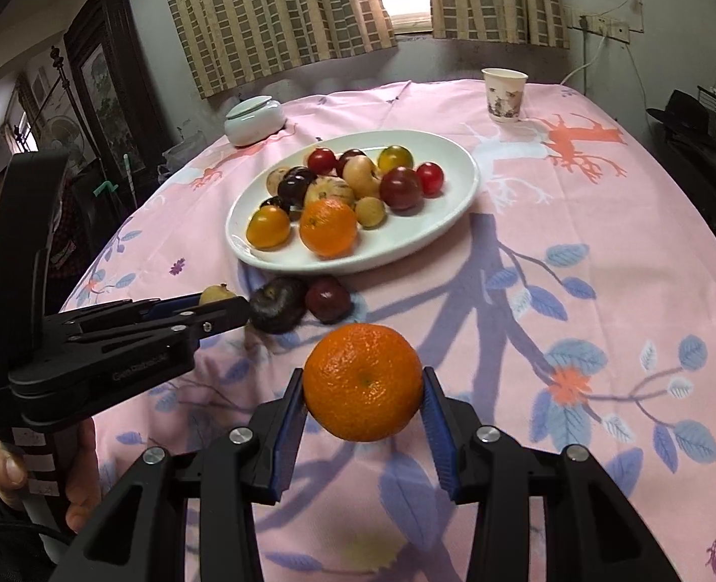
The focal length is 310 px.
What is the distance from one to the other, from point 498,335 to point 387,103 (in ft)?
1.801

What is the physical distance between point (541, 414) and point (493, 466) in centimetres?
10.6

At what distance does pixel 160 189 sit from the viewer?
53.4 centimetres

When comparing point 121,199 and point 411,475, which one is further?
point 121,199

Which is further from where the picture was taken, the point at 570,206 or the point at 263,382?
the point at 570,206

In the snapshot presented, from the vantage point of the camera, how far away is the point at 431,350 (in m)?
0.186

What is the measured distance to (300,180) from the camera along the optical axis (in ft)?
0.911

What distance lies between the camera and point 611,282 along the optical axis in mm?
172

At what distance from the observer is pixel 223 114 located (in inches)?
49.96

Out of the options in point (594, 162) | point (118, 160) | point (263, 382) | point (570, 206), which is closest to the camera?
point (263, 382)

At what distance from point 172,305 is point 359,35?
110.8cm

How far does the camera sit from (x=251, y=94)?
116.6cm

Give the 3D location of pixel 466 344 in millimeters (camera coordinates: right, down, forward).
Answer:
(67, 33, 182)

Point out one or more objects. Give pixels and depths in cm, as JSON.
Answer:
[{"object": "orange", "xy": [363, 382], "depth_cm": 10.0}, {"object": "round worktop", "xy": [597, 210], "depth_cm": 22.1}]

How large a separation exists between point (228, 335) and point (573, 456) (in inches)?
9.28

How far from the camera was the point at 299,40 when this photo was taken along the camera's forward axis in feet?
2.829

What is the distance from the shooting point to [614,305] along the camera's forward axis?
0.162m

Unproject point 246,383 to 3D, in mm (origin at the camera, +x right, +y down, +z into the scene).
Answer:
(-76, 63, 196)
